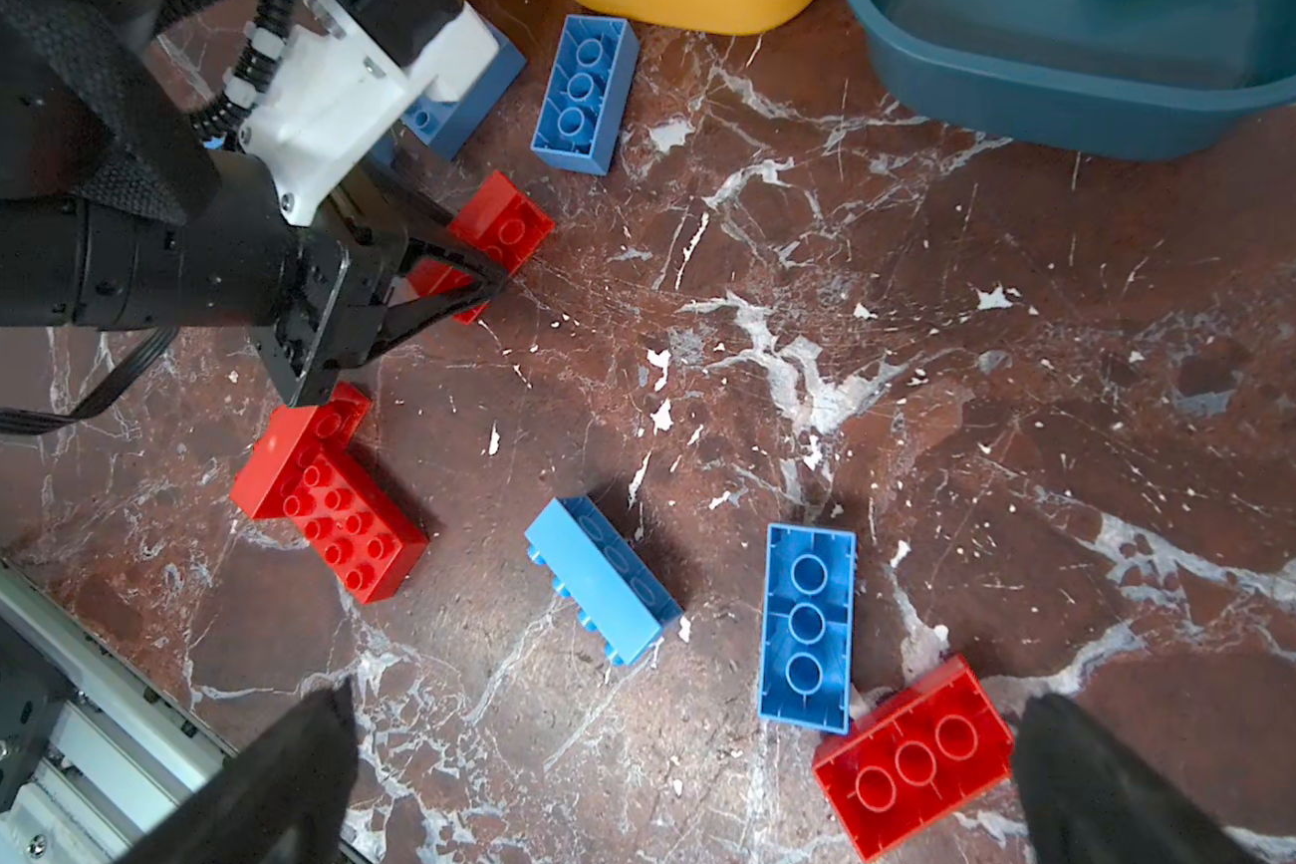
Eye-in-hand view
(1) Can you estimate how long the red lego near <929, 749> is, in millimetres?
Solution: Around 63 mm, longest side.
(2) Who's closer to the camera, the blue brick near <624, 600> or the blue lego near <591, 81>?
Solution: It's the blue brick.
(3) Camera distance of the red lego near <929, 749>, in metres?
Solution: Estimated at 0.23 m.
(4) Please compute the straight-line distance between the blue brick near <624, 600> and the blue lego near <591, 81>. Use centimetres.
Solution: I'd say 21 cm.
